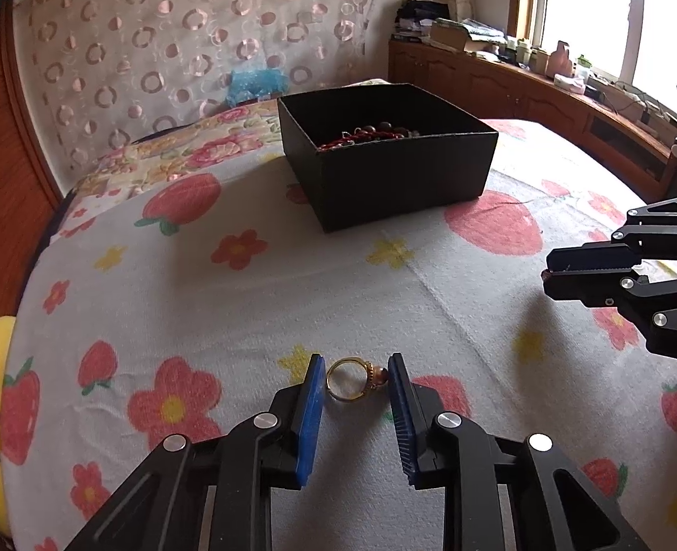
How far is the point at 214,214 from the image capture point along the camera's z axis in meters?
0.211

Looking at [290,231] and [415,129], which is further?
[415,129]

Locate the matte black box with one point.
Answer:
(407, 168)

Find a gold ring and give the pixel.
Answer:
(352, 378)

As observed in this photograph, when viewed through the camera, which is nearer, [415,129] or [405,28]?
[415,129]

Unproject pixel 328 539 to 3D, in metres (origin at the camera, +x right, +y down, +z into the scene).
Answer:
(-0.006, 0.098, 0.082)

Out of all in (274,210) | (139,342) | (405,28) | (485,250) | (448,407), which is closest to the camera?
(448,407)

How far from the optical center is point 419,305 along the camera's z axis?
150 millimetres

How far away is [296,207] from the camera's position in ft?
0.682

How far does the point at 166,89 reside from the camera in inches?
54.51

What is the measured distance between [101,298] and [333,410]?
0.175m

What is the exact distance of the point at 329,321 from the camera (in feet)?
0.481

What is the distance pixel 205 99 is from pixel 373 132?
1.907m

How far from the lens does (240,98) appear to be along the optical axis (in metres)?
1.592

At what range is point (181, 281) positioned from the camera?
169 mm

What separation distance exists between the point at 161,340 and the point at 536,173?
33.7 centimetres

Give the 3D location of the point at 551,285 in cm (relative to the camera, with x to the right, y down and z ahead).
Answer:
(11.4, 0.4, 13.4)

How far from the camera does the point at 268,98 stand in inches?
62.17

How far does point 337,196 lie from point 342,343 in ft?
0.267
